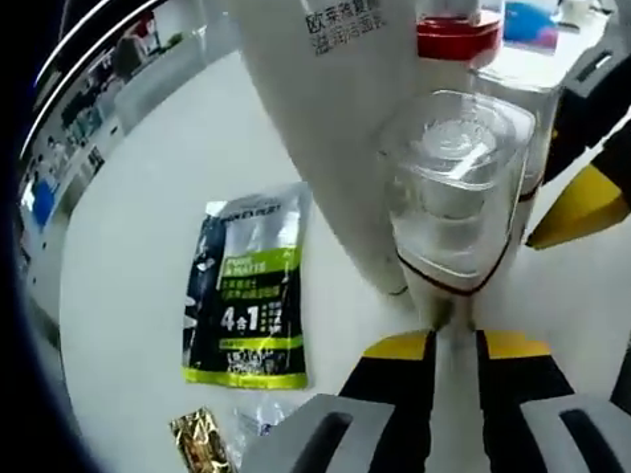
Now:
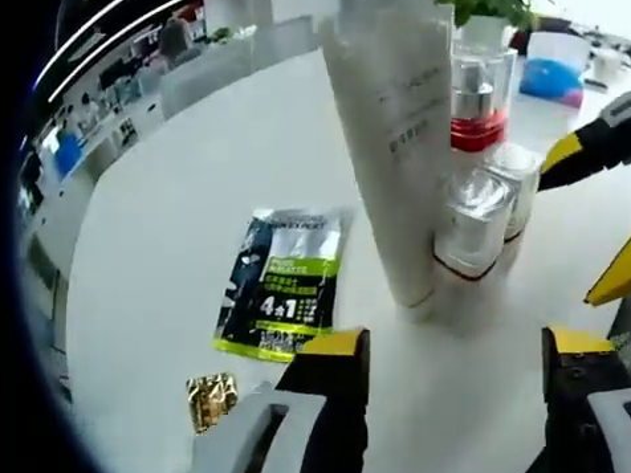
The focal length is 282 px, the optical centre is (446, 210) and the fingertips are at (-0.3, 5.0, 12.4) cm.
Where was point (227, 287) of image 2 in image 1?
[186, 303]
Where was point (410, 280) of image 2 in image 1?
[382, 253]
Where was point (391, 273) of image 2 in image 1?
[354, 248]
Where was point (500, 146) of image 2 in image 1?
[495, 56]
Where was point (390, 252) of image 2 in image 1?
[344, 219]
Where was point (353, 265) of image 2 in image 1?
[318, 250]
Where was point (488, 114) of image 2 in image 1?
[469, 9]
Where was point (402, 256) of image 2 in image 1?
[363, 220]
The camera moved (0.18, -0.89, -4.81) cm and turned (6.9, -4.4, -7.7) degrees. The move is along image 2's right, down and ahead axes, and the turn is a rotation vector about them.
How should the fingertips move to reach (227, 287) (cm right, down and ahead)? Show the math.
Same point in image 1: (186, 303)
Lens distortion: too large to triangulate
Depth by eye: about 19.3 cm
Right of the camera: about -20.3 cm
Down from the camera: about 7.1 cm
From the fingertips = (right, down, depth) - fingertips = (-20.3, 7.1, 19.3) - (-0.3, 5.0, 12.4) = (-20.0, 2.1, 6.9) cm
Is that point where the fingertips would close? no
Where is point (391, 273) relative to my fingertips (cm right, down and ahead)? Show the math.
Same point in image 1: (354, 248)
Lens distortion: too large to triangulate
Depth by eye: about 14.7 cm
Right of the camera: about -3.0 cm
Down from the camera: about 3.4 cm
From the fingertips = (right, down, depth) - fingertips = (-3.0, 3.4, 14.7) - (-0.3, 5.0, 12.4) = (-2.7, -1.6, 2.3) cm
Is that point where the fingertips would close? no
